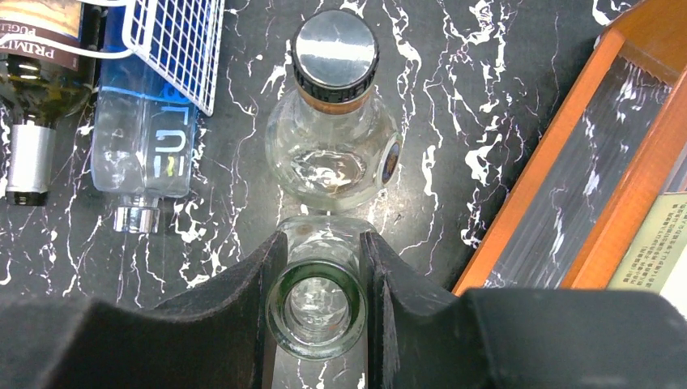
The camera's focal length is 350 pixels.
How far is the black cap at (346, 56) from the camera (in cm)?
11.0
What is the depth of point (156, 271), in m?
0.348
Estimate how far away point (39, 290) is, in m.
0.342
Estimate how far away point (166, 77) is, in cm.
26.3
